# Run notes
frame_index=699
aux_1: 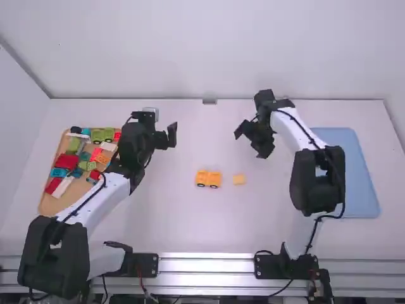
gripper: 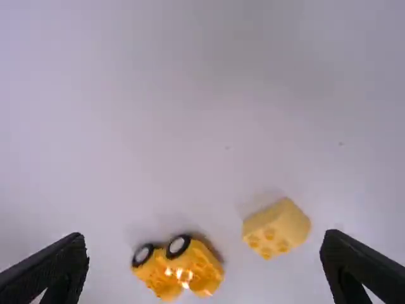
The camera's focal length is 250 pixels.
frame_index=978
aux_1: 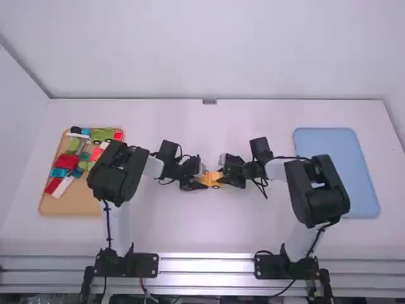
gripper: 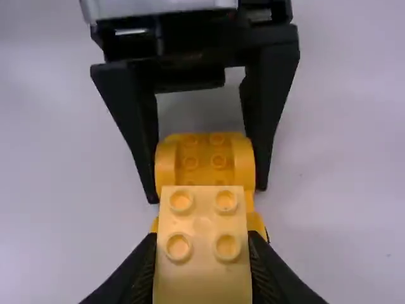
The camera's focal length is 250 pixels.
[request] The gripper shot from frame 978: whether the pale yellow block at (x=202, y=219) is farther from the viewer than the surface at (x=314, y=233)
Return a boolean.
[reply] False
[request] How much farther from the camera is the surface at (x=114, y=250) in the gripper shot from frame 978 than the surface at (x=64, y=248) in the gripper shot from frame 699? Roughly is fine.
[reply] 65mm
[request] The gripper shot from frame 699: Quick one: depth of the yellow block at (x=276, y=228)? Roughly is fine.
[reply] 193mm
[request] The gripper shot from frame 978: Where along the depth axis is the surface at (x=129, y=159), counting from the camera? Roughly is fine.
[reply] 177mm
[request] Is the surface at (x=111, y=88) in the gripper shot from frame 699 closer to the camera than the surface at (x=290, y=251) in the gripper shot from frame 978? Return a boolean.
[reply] False
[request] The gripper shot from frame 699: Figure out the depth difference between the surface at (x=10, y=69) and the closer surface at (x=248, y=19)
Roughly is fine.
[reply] 57mm
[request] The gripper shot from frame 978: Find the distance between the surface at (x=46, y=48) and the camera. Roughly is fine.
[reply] 254mm
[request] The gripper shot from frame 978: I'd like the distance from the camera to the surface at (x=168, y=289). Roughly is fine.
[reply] 78mm
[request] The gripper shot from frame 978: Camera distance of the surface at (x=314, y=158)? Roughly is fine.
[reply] 167mm
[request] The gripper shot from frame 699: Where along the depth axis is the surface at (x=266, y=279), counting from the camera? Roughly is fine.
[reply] 259mm
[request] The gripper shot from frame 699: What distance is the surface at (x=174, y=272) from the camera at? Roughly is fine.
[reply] 240mm
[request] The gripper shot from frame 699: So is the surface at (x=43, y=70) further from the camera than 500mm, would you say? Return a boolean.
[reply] False
